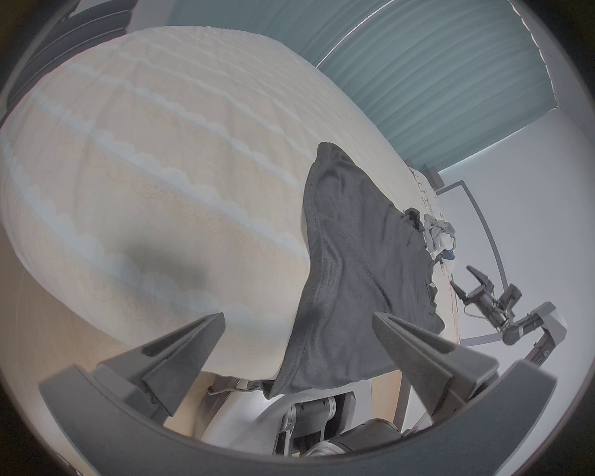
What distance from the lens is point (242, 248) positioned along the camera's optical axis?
4.97 inches

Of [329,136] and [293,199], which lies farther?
[329,136]

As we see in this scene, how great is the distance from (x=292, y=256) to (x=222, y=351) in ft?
0.33

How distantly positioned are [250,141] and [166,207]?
0.399 ft

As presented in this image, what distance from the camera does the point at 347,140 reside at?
1.227 ft

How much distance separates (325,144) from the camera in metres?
0.26

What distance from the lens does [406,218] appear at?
44.1 centimetres

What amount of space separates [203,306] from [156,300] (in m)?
0.03

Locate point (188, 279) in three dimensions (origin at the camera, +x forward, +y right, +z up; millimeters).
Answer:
(95, -73, -27)

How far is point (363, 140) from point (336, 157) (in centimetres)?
34.7

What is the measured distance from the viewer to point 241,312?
0.11 m

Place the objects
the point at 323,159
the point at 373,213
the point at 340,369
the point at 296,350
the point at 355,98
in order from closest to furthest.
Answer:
the point at 296,350
the point at 340,369
the point at 323,159
the point at 373,213
the point at 355,98

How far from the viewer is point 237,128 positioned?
0.528 ft

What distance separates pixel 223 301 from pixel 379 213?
0.30m

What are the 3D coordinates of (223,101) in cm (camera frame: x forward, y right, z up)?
(16.1, -9.5, 18.1)

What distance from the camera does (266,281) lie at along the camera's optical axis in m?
0.13

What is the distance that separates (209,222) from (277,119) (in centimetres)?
20.2

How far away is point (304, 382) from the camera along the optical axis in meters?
0.12

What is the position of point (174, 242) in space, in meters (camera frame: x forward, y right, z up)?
(0.095, -0.084, -0.002)

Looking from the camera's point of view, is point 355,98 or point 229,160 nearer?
point 229,160

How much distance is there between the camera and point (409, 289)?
0.30 meters

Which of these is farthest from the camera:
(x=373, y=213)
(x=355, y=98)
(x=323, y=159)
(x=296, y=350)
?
(x=355, y=98)

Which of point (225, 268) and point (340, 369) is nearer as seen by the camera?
point (225, 268)
